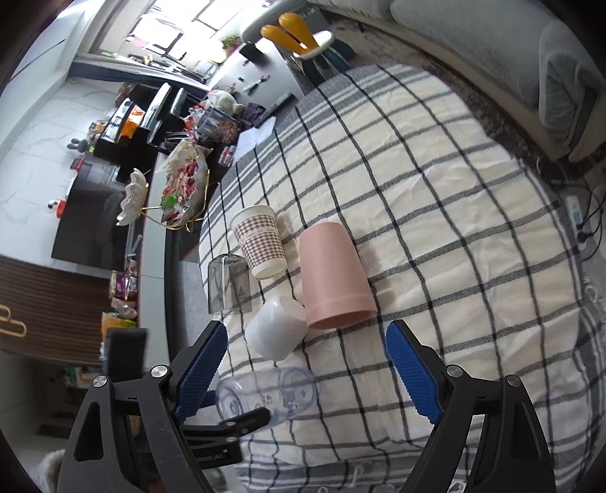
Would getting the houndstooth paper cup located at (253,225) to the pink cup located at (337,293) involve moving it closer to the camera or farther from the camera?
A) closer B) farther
A) closer
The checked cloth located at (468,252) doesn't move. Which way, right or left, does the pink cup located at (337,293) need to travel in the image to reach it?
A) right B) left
A) right
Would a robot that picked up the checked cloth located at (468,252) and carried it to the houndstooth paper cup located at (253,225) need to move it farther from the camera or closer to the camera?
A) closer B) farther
B) farther
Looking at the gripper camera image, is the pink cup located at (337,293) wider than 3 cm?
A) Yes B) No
A) Yes
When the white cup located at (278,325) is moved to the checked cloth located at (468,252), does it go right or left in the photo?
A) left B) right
B) right
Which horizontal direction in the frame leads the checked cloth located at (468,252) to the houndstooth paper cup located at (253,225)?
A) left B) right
A) left
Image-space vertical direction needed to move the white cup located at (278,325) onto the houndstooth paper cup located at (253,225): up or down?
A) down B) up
B) up
